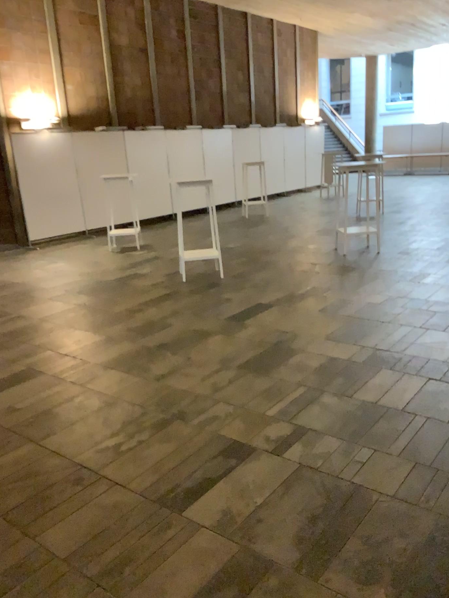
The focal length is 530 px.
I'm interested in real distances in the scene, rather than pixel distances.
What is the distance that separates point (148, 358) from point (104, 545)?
1.90 metres

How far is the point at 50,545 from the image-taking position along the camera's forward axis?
2.11 meters

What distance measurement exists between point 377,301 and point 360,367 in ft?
4.63

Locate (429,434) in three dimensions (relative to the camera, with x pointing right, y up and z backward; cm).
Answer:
(105, -69, -269)

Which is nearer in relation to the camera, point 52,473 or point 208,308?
point 52,473

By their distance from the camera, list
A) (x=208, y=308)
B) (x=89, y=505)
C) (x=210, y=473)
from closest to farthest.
(x=89, y=505)
(x=210, y=473)
(x=208, y=308)

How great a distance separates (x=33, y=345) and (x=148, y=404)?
1603 mm

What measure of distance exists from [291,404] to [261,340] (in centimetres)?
103

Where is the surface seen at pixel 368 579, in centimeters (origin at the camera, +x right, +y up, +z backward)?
(50, -99, -186)

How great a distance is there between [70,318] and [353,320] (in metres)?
2.57

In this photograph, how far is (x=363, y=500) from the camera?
2256 millimetres

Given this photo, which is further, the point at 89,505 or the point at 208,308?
the point at 208,308

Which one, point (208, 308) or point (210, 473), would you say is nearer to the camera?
point (210, 473)

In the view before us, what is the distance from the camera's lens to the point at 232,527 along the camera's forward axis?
2.14m

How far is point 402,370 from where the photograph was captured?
3444 mm

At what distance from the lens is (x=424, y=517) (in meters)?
2.13

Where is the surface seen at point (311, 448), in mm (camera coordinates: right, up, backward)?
(437, -755, -2651)

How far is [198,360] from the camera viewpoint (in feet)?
12.5

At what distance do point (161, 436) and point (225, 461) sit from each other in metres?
0.43

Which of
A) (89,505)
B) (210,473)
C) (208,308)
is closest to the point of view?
(89,505)

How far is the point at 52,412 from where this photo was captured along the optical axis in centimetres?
320

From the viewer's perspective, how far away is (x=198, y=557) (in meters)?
2.00

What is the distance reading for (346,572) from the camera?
1894mm
